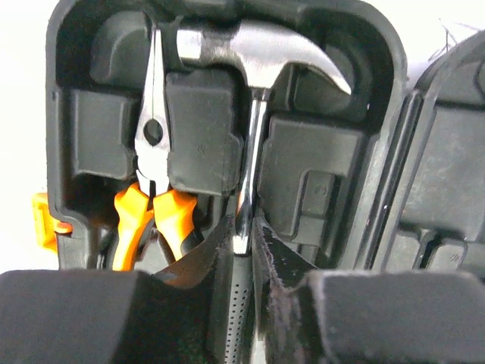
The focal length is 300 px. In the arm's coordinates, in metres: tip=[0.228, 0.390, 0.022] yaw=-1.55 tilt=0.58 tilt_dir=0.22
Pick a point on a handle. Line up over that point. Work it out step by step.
Handle: at (174, 206)
Where the gripper would land: (243, 222)
Gap right in the image ≈ -0.033 m
Gap up in the image ≈ 0.011 m
Image right, in the arm's axes = (cos(yaw), sin(yaw)) = (cos(-1.55), sin(-1.55)) = (0.021, -1.000)
Image up, in the arm's axes = (-sin(yaw), cos(yaw)) = (1.000, 0.021)
Move = gap right × image right + gap up × image up = -0.033 × (0.021, -1.000) + 0.011 × (1.000, 0.021) = (0.010, 0.033) m
Target = tip + move = (0.228, 0.390) + (0.010, 0.033) = (0.238, 0.423) m
Length of the move = √(0.010² + 0.033²) = 0.034 m
Lined up before moving (within 0.02 m)? 0.034 ≥ 0.02, so no
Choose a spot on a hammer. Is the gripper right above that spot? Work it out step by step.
Hammer: at (258, 48)
Where the gripper would land: (243, 222)
Gap right in the image ≈ 0.008 m
Gap up in the image ≈ 0.079 m
Image right, in the arm's axes = (cos(yaw), sin(yaw)) = (cos(-1.55), sin(-1.55)) = (0.021, -1.000)
Image up, in the arm's axes = (-sin(yaw), cos(yaw)) = (1.000, 0.021)
Move = gap right × image right + gap up × image up = 0.008 × (0.021, -1.000) + 0.079 × (1.000, 0.021) = (0.079, -0.006) m
Target = tip + move = (0.228, 0.390) + (0.079, -0.006) = (0.307, 0.384) m
Length of the move = √(0.079² + (-0.006)²) = 0.079 m
Lined up (within 0.02 m)? 0.079 ≥ 0.02, so no
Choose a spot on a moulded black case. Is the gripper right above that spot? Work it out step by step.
Moulded black case: at (95, 80)
Where the gripper would land: (243, 222)
Gap right in the image ≈ -0.072 m
Gap up in the image ≈ 0.070 m
Image right, in the arm's axes = (cos(yaw), sin(yaw)) = (cos(-1.55), sin(-1.55)) = (0.021, -1.000)
Image up, in the arm's axes = (-sin(yaw), cos(yaw)) = (1.000, 0.021)
Move = gap right × image right + gap up × image up = -0.072 × (0.021, -1.000) + 0.070 × (1.000, 0.021) = (0.068, 0.073) m
Target = tip + move = (0.228, 0.390) + (0.068, 0.073) = (0.296, 0.463) m
Length of the move = √(0.068² + 0.073²) = 0.100 m
Lined up (within 0.02 m)? 0.100 ≥ 0.02, so no
